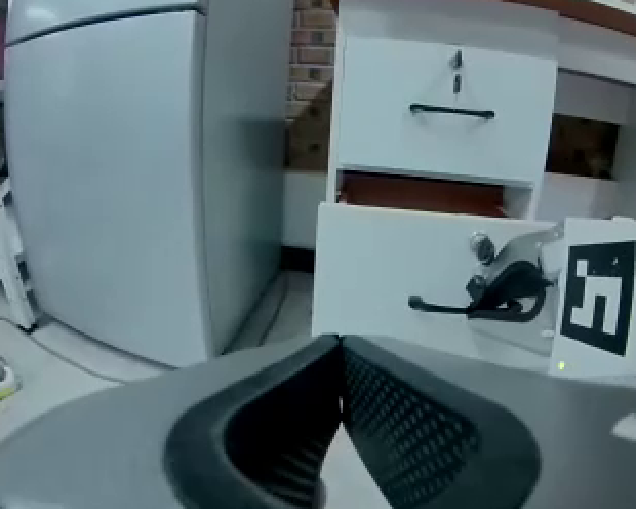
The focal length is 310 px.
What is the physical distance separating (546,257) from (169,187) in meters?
0.48

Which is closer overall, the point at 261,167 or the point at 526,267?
the point at 526,267

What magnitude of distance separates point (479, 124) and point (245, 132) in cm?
46.7

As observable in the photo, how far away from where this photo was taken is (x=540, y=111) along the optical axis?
0.34m

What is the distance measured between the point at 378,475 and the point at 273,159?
0.85 m

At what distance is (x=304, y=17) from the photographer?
2.652 ft

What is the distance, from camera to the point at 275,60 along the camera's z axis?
0.70 metres

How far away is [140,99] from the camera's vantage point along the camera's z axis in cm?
40.1

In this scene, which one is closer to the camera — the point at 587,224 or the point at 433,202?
the point at 587,224

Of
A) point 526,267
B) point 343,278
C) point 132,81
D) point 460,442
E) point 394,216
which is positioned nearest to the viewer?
point 460,442

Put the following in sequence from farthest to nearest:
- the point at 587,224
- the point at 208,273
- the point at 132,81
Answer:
the point at 208,273, the point at 132,81, the point at 587,224

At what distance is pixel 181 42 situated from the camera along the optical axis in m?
0.35

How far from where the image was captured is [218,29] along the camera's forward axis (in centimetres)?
41.6

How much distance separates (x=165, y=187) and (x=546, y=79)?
1.934ft

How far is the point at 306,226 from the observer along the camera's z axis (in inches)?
41.78

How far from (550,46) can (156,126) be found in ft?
1.96

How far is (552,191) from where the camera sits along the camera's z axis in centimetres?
77.7

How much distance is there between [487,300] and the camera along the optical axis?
10.36 inches

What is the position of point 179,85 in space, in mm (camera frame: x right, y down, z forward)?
(-203, -233, 382)

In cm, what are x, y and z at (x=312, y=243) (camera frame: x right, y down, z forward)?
(-1.8, -3.8, 108.1)

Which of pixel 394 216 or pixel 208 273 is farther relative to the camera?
pixel 208 273

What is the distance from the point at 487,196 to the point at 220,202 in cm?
47.3

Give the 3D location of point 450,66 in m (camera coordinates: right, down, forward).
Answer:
(0.176, -0.243, 0.339)
